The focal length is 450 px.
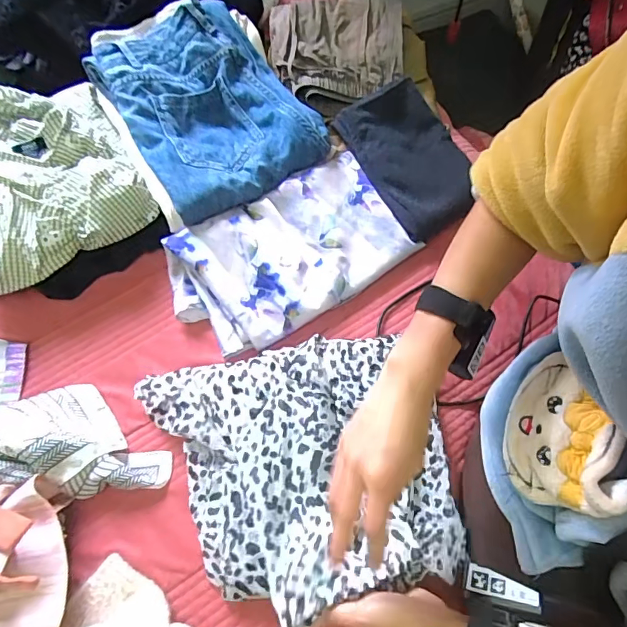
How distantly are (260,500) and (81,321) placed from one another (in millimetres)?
363

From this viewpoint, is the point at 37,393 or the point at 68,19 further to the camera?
the point at 68,19

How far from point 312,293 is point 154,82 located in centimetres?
38.4

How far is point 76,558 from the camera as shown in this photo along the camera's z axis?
54.0 centimetres

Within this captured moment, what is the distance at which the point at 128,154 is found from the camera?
69.5 cm

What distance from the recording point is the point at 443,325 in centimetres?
37.3

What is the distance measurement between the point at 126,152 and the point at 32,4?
264mm

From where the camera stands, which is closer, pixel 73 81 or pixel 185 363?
pixel 185 363

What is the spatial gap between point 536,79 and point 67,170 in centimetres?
116.3

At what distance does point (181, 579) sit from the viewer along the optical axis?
52.4 centimetres

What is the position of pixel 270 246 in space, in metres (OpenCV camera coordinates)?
(-0.054, -0.093, 0.645)

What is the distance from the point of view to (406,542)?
457 mm

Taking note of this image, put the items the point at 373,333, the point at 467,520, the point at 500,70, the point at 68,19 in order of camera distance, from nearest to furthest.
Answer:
the point at 467,520 < the point at 373,333 < the point at 68,19 < the point at 500,70

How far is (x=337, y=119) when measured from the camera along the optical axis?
0.715 metres

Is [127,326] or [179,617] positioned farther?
[127,326]

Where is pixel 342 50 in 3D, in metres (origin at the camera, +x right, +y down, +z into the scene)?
(0.054, -0.434, 0.748)

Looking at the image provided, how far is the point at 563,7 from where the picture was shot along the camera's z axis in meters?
0.959

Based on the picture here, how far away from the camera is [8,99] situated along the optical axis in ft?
2.287

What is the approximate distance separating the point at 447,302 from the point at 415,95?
1.469 feet

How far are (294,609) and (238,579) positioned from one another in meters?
0.087

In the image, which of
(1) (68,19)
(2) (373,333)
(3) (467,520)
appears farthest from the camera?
(1) (68,19)

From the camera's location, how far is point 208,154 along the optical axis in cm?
68.3

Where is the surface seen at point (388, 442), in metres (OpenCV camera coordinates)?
(0.062, 0.102, 0.352)
